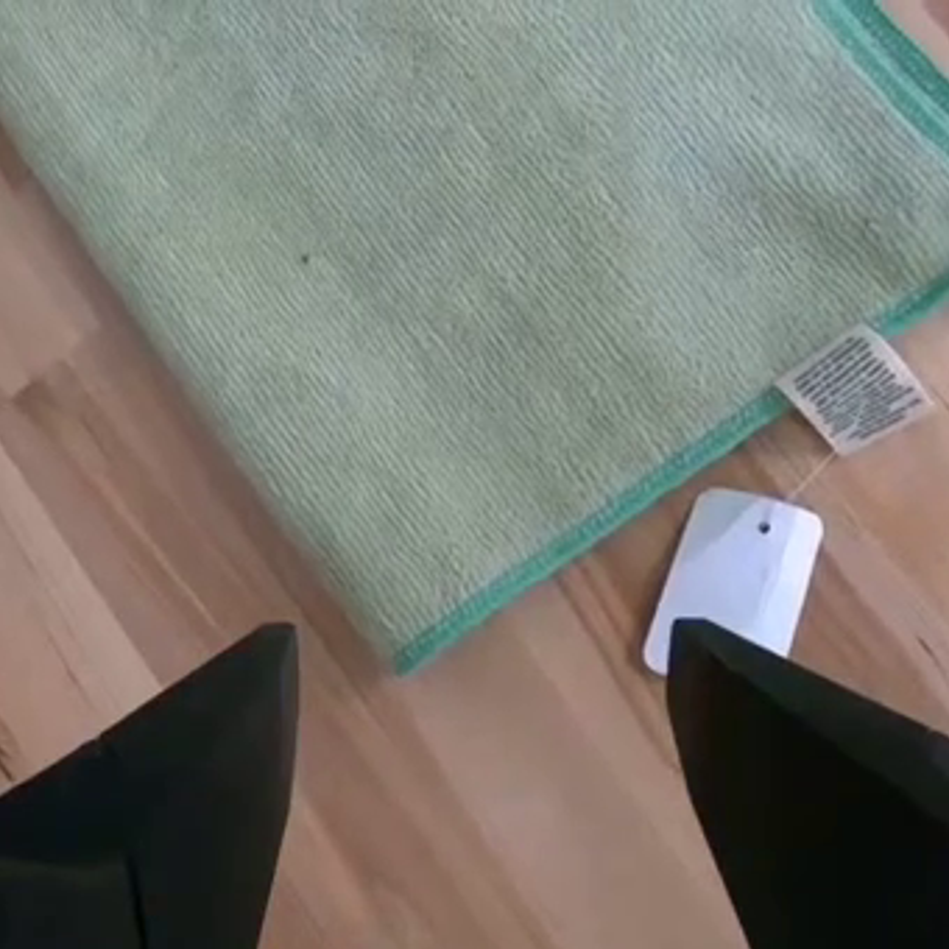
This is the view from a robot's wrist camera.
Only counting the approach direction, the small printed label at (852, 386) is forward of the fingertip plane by thirteen centimetres.
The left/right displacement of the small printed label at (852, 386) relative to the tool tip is ten centimetres to the right.
